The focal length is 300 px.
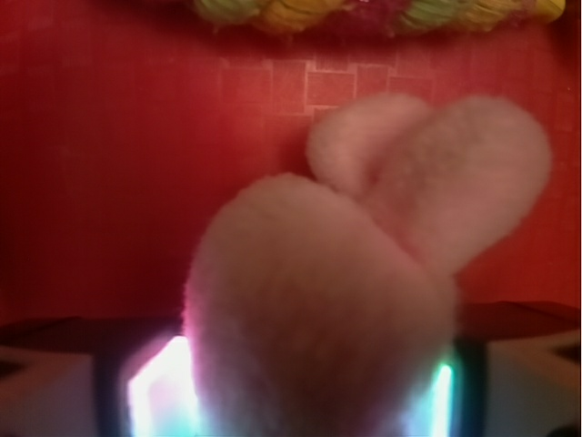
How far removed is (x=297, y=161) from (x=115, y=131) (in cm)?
4.2

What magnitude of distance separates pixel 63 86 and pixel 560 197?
127mm

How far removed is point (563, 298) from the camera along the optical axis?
0.269 ft

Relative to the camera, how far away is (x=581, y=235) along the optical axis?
0.253 ft

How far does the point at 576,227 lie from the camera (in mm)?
77

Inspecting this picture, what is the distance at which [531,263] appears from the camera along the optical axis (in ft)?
0.26

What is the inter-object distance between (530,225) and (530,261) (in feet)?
0.04

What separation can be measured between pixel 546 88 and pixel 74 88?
0.371 feet

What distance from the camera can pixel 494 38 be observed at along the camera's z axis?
0.209 ft

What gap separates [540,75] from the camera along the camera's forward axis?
2.61 inches

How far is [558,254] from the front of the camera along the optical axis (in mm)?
78

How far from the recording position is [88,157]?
6.7 cm

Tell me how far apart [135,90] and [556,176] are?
107 millimetres

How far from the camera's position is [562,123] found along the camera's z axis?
69mm

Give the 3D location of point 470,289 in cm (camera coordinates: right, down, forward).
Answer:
(5.2, 1.8, 7.8)

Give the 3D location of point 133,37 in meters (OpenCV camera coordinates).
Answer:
(-0.031, -0.040, 0.062)

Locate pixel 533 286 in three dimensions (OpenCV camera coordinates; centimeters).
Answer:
(7.4, 1.8, 8.0)
